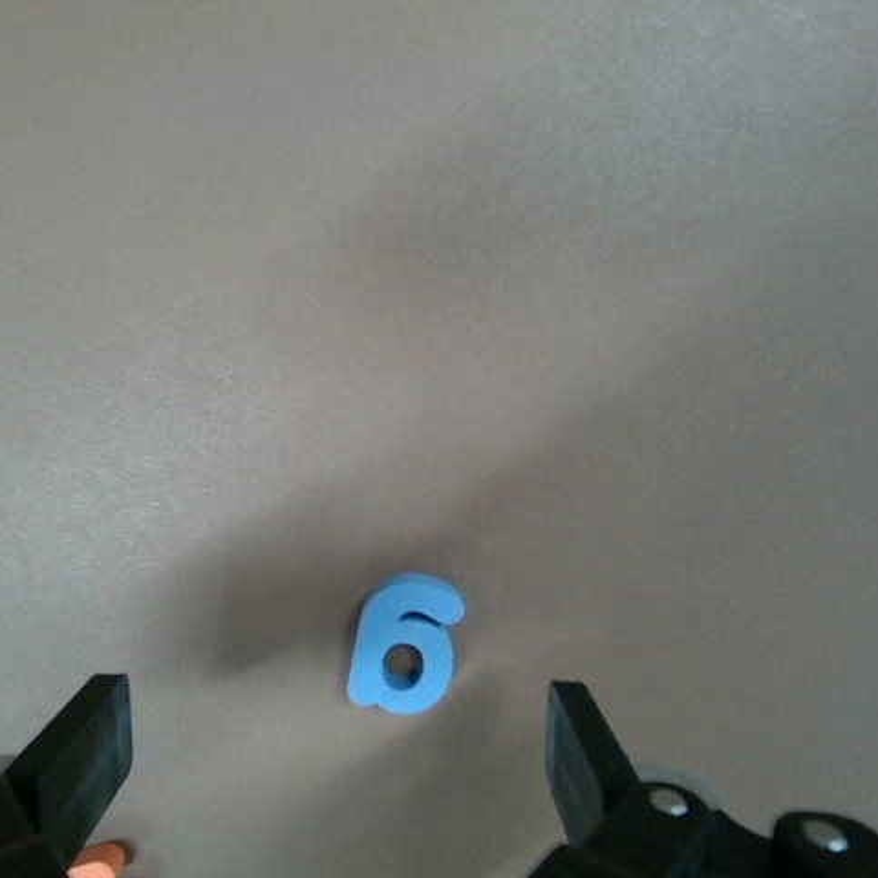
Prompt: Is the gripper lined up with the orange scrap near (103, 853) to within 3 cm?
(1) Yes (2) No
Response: (2) No

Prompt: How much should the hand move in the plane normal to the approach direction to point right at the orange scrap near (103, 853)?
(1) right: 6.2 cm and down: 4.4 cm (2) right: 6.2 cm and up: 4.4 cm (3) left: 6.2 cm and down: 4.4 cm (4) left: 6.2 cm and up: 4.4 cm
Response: (3) left: 6.2 cm and down: 4.4 cm

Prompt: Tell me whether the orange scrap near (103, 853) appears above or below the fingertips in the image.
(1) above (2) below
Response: (2) below

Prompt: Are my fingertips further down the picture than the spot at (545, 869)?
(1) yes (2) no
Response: (2) no

